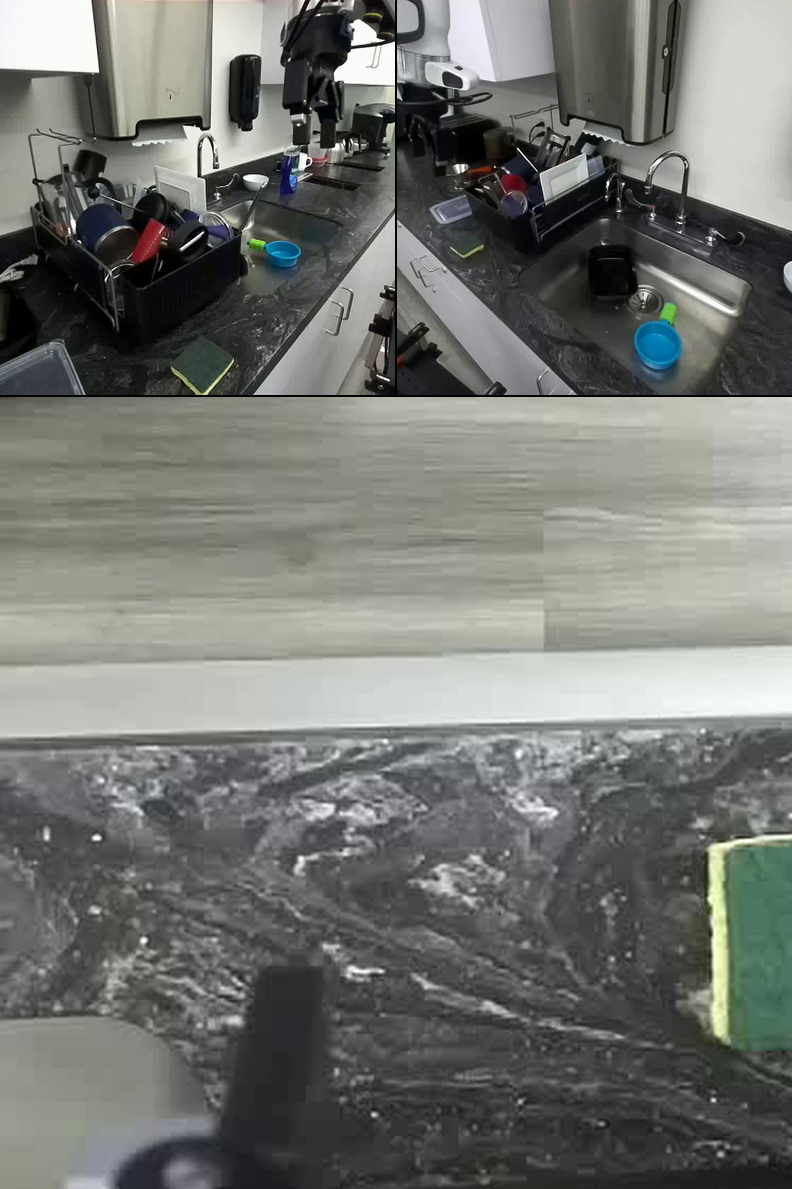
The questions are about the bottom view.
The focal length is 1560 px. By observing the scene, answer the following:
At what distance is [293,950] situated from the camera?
0.514 m

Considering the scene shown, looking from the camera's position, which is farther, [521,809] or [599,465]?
[599,465]

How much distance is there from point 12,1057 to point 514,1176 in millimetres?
225

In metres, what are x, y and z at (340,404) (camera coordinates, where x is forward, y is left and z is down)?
(1.372, 0.047, -0.338)

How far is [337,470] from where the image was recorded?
137.9cm

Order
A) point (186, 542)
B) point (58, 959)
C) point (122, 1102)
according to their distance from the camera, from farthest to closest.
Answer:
1. point (186, 542)
2. point (122, 1102)
3. point (58, 959)

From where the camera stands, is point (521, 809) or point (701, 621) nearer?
point (521, 809)

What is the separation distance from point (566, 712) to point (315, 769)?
89 mm

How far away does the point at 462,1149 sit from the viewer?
53.0 cm

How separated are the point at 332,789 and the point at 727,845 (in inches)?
5.34

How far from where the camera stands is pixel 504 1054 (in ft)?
1.735

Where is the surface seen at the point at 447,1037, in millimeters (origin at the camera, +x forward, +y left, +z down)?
(525, -18, 83)

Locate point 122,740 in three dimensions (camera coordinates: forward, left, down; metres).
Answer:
(0.502, 0.087, -0.017)

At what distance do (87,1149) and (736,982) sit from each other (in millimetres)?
283

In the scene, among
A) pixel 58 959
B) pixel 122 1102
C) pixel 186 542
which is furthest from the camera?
pixel 186 542

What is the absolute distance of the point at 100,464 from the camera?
4.417 feet

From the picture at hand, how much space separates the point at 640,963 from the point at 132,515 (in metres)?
0.928

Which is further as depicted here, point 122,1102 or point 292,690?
point 122,1102

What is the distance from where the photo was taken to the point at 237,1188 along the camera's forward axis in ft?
0.371

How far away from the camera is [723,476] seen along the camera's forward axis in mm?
1445

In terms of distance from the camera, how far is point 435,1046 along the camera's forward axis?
52.5cm

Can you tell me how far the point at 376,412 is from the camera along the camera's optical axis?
1.380m

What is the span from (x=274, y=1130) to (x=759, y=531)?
1.404 m
